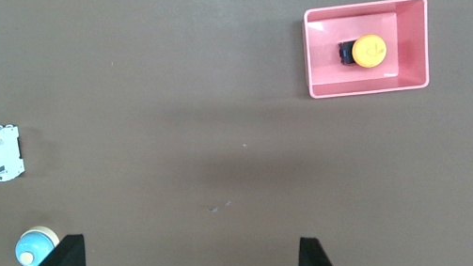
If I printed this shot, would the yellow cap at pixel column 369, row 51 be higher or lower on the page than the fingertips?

In the shot, the yellow cap at pixel column 369, row 51 appears higher than the fingertips.

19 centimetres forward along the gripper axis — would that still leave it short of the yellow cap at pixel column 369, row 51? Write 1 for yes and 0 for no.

1

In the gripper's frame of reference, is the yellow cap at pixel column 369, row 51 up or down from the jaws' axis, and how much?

Approximately 10.3 centimetres up.

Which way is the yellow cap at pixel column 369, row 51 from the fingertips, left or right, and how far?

Should be 19.2 centimetres to the right.

